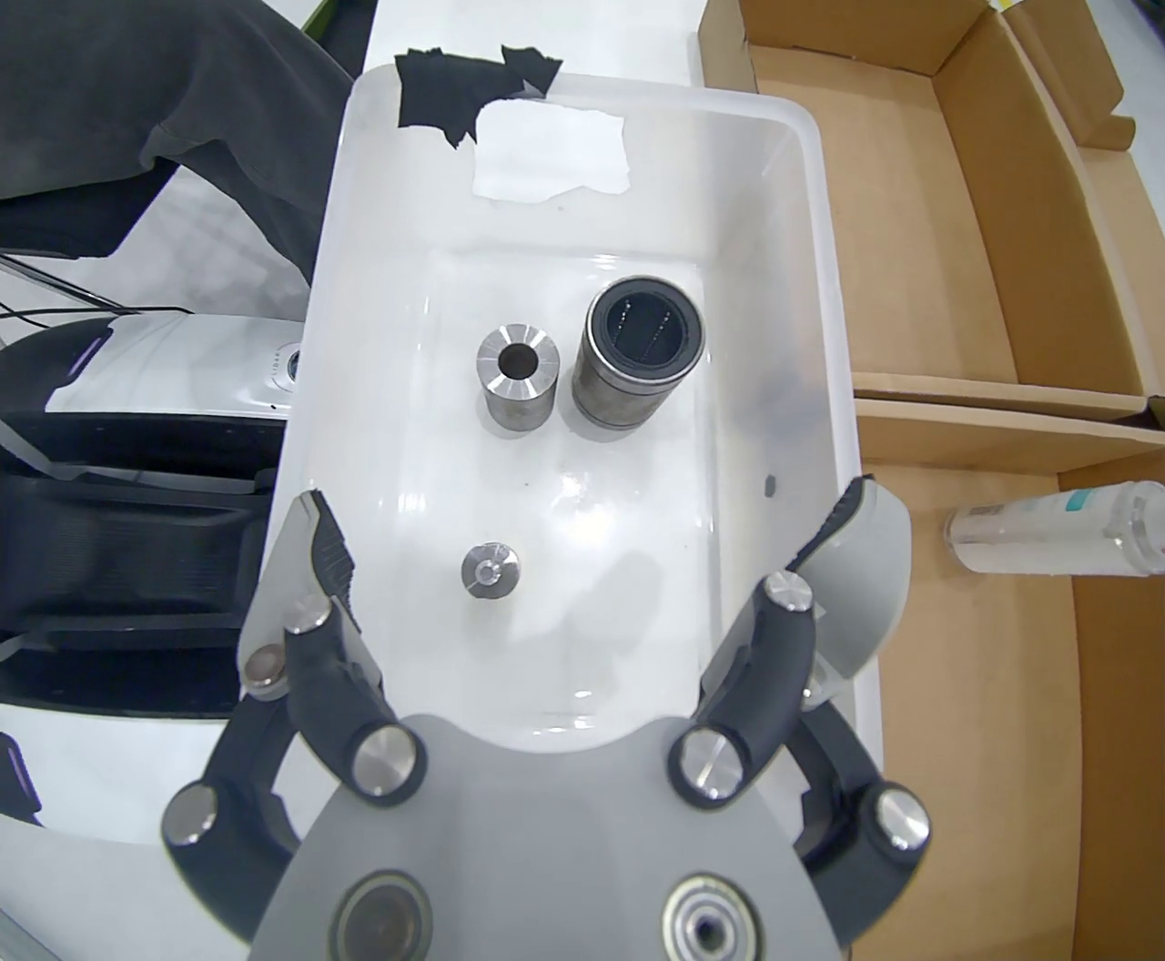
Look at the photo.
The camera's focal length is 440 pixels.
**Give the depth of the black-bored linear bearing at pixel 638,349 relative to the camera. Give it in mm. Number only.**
203

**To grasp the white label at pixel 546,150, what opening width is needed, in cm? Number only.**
4.5

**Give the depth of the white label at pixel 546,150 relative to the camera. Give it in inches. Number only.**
7.9

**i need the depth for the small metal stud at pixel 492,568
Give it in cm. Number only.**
20.5

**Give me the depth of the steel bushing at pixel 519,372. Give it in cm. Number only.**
20.3

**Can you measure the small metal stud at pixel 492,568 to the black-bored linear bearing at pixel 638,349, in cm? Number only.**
12.3

